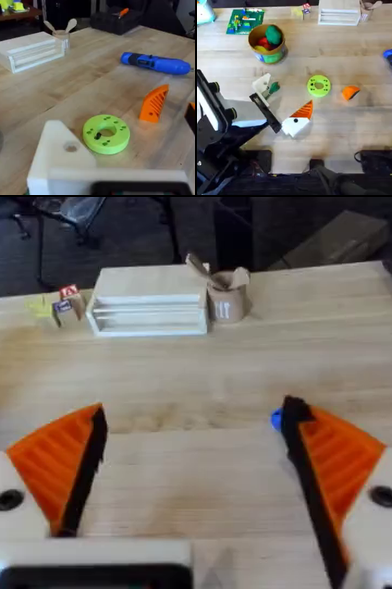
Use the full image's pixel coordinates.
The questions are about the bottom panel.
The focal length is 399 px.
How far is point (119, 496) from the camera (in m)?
0.483
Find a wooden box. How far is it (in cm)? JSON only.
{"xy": [148, 300], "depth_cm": 63.0}
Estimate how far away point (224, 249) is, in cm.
166.3
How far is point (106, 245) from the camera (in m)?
2.616
